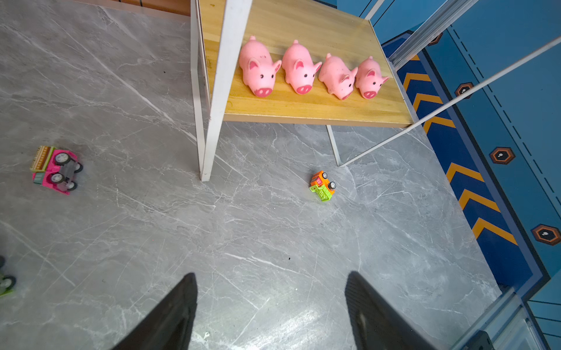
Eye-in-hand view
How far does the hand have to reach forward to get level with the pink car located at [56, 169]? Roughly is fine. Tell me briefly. About 14 centimeters along the axis.
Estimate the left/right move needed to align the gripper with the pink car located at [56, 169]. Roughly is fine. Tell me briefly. For the pink car located at [56, 169]: 24 centimeters left.
